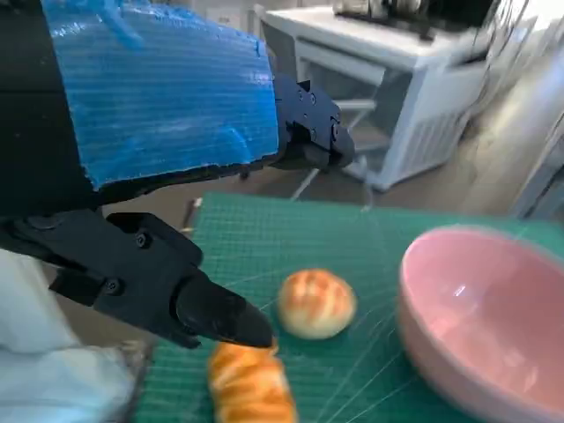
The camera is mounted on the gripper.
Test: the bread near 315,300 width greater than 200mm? No.
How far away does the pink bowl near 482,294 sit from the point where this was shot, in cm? 38.1cm.
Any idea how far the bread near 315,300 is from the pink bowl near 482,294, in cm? 19.6cm.
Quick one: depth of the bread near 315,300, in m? 0.334m.
